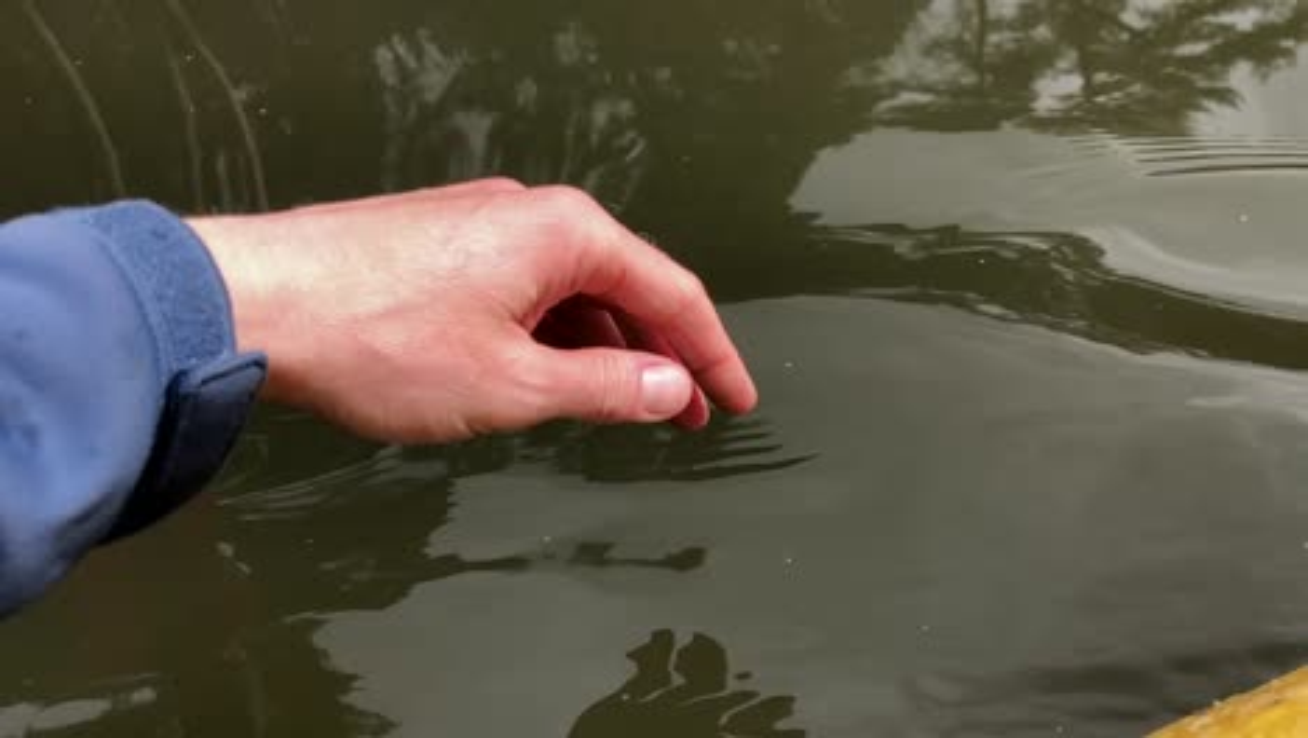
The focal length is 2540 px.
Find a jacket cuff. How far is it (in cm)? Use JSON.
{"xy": [180, 353], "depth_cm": 85.8}
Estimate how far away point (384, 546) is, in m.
1.114
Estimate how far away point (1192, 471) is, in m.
1.124
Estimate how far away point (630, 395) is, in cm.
95.5
